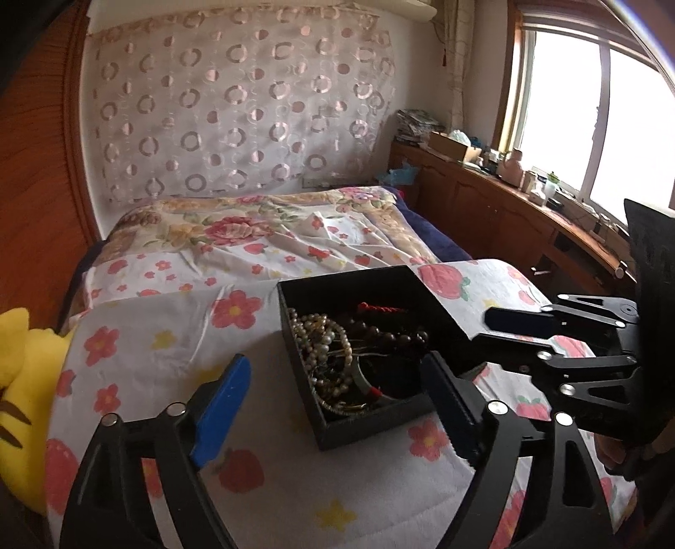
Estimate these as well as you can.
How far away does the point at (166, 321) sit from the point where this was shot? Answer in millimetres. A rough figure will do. 230
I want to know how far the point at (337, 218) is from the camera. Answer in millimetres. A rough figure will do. 1072
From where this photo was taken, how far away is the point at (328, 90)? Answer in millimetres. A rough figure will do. 1475
